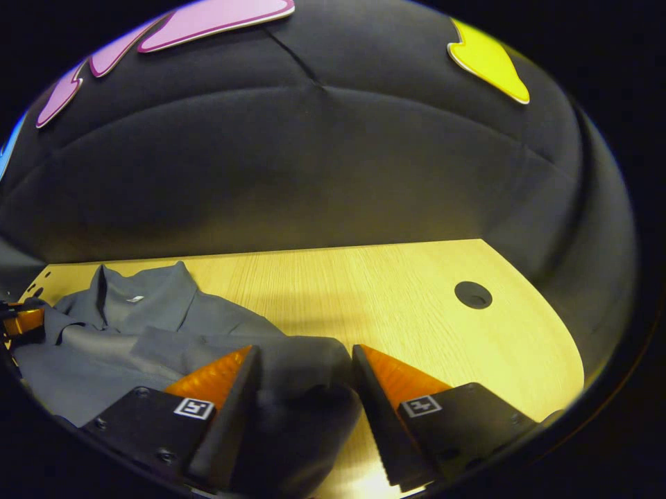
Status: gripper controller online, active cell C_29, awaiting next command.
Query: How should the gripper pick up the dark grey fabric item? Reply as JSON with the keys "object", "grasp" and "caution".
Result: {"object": "dark grey fabric item", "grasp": "pinch a raised fold between the two fingers", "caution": "lift slowly so the cloth does not slip or snag"}
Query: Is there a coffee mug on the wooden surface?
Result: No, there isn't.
Query: Taking 42 millimeters as the threshold, is the surface at column 391, row 383 beyond it from the camera?
Result: Yes
Query: How far do you reckon the surface at column 236, row 396 is from the table at column 411, row 305? (Unit: mm) No need to be exact.
Result: 197 millimeters
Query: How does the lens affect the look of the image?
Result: Wide fisheye distortion with dark corners.
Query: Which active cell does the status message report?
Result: The status message reports the active cell as C_29.
Query: which one closer to camera, the surface at column 236, row 396 or the table at column 411, row 305?
Result: The surface at column 236, row 396
